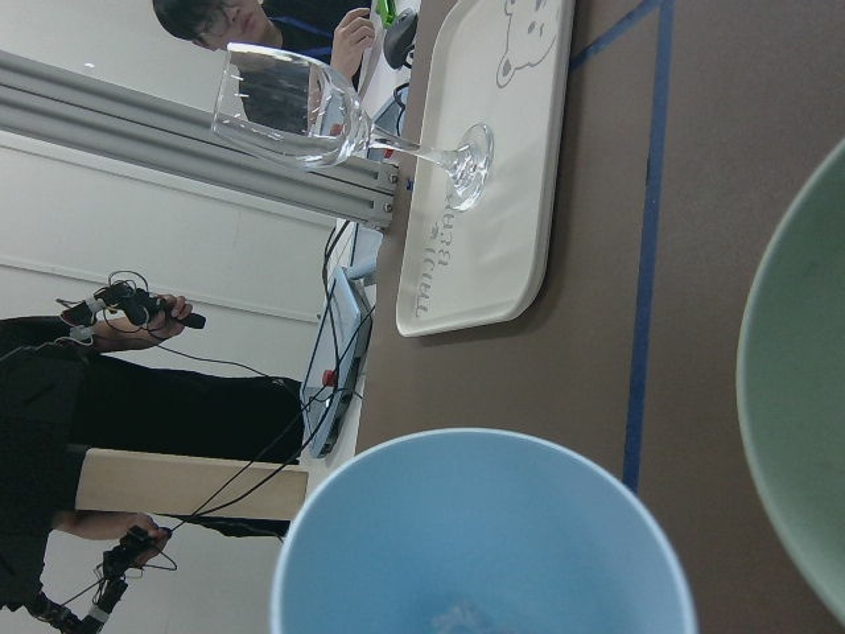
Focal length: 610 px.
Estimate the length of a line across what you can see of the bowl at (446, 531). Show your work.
Real size ≈ 9.1 cm
Edge pixels: (291, 531), (660, 531)
Size in the image = 660 - 291 = 369 px
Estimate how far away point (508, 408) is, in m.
0.38
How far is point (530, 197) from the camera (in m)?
0.40
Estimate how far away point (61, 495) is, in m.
1.03
